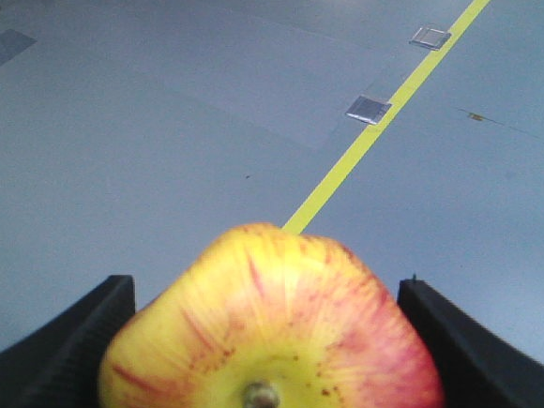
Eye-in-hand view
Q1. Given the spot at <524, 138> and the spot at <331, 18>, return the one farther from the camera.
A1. spot at <331, 18>

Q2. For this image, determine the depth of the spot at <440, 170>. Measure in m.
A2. 1.38

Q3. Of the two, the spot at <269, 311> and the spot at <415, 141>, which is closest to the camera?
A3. spot at <269, 311>

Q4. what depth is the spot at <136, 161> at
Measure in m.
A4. 1.60

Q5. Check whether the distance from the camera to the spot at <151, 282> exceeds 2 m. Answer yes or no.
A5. No

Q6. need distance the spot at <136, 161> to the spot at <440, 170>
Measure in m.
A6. 0.99

